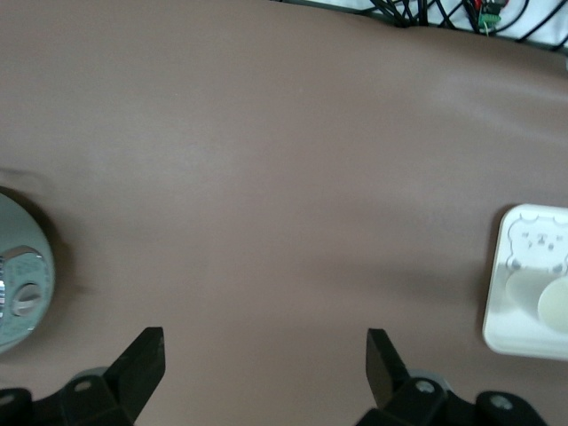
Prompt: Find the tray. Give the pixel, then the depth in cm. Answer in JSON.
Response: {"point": [524, 333], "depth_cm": 50.8}

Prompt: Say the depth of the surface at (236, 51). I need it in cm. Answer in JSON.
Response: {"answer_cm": 48.1}

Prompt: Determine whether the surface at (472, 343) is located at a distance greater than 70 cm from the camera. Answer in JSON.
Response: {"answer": false}

